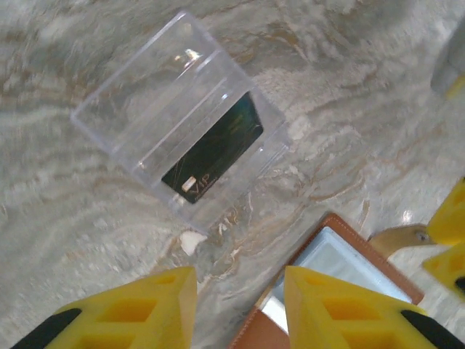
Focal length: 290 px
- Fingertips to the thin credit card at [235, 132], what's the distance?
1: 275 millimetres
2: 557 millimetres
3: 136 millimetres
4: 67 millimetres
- 3
